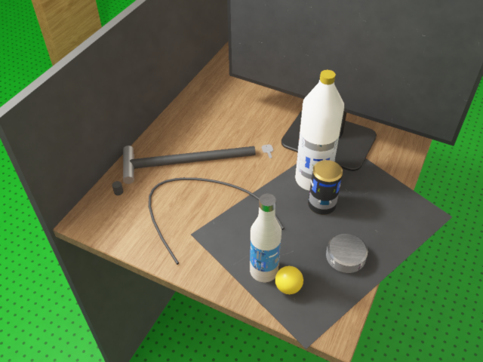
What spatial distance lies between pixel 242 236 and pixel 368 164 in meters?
0.391

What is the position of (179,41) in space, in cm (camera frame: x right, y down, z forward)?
(-17.1, -38.3, 142.4)

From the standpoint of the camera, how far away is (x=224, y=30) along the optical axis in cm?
166.0

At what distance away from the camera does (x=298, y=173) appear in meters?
1.254

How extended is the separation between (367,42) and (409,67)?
10.6cm

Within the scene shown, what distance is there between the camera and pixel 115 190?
124.3 centimetres

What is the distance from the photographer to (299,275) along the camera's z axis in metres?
1.044

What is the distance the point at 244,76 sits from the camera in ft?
4.498

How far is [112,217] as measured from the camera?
47.66 inches

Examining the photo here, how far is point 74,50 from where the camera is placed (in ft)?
3.541

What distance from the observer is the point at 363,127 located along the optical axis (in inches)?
55.27

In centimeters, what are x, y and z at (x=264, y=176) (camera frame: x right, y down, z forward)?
(5.7, -1.0, 129.6)

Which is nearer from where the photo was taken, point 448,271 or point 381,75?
point 381,75

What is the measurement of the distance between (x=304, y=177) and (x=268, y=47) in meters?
0.332

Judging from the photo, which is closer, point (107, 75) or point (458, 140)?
point (107, 75)

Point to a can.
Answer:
[324,187]

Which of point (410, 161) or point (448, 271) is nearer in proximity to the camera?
point (410, 161)

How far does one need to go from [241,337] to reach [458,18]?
52.48 inches
